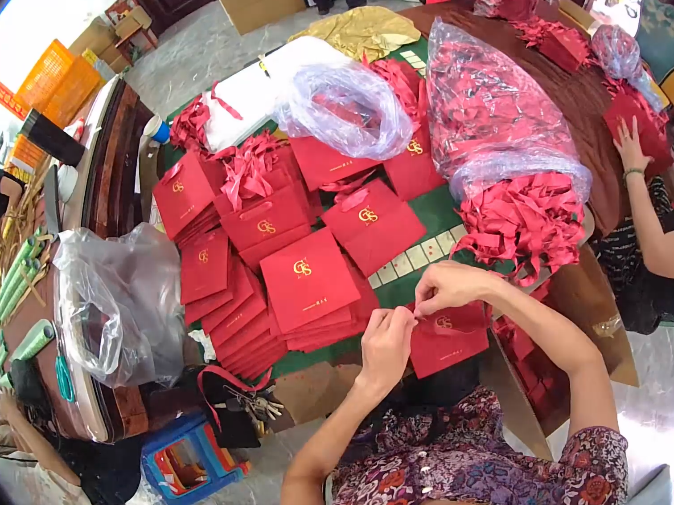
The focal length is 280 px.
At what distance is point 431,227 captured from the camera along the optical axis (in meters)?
0.485

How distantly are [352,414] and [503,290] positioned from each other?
267mm

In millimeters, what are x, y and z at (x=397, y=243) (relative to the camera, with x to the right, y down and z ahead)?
(108, -15, 485)

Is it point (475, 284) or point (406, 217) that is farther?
point (406, 217)

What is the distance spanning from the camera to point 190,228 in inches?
20.19

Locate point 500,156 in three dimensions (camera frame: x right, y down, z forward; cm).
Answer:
(26.3, -15.7, 36.9)

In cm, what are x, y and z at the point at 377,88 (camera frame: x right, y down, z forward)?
(6.7, -28.7, 41.7)

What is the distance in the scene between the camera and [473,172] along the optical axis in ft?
1.275

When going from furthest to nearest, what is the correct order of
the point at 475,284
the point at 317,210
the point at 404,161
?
the point at 317,210 → the point at 404,161 → the point at 475,284

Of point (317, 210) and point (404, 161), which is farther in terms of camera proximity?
point (317, 210)

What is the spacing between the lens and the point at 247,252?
48.9cm

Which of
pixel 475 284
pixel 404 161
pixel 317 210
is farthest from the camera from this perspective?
pixel 317 210

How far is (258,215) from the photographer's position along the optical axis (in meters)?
0.462

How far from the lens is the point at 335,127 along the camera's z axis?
1.402 ft

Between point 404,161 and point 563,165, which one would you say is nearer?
point 563,165

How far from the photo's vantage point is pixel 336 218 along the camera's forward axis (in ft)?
1.610

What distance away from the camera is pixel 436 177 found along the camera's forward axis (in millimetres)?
494

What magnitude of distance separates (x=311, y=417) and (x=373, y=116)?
58.5cm

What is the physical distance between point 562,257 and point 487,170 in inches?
9.36

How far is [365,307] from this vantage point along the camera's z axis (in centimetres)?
45.3

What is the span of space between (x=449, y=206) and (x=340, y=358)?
0.344m

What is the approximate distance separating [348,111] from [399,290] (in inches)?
13.40

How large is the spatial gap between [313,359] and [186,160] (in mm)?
478
